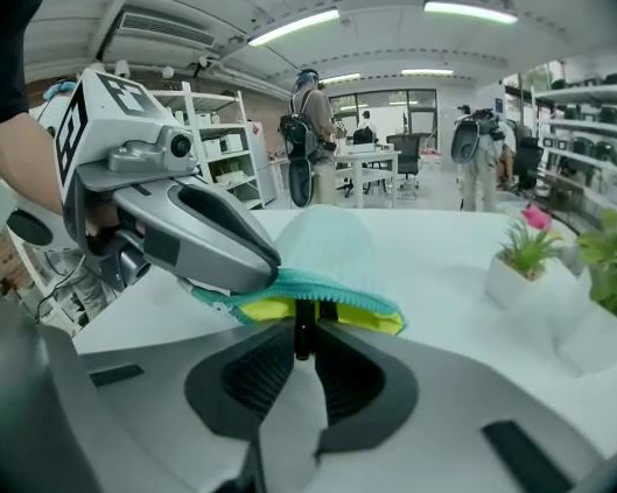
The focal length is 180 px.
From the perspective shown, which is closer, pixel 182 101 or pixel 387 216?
pixel 387 216

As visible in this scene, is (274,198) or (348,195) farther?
(274,198)

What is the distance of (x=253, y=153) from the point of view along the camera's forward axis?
2.710 metres

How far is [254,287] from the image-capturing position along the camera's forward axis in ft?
0.344

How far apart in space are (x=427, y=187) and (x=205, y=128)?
3773mm

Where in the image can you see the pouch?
[327, 247]

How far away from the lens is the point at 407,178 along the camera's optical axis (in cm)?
306.3

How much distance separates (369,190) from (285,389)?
3.486 meters

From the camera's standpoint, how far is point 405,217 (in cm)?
32.8

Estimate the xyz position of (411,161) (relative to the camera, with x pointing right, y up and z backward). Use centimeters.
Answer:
(150.8, 122.9, -222.3)

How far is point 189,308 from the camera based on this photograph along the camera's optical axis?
0.199 m

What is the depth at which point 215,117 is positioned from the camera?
1876 mm

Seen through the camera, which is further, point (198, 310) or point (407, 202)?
point (407, 202)

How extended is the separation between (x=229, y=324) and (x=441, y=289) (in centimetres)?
23.8

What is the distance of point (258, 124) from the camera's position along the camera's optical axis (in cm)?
271.2

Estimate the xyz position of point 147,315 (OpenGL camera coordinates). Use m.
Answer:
(-0.222, -0.099, -0.188)

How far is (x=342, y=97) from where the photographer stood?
4.061 m

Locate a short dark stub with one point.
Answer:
(302, 321)

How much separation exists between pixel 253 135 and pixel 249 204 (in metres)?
1.207
